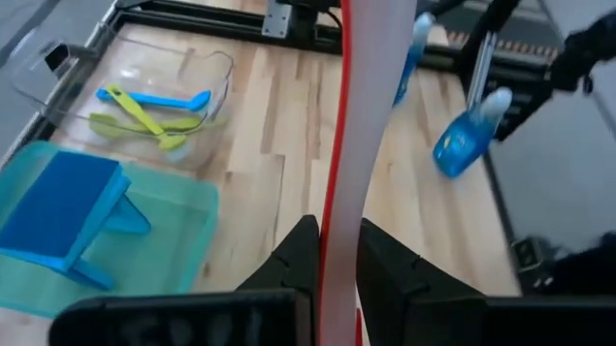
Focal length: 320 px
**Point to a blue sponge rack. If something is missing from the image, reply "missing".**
(65, 217)

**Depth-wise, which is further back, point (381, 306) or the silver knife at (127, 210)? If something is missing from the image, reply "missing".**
missing

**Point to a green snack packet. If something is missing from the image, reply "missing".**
missing

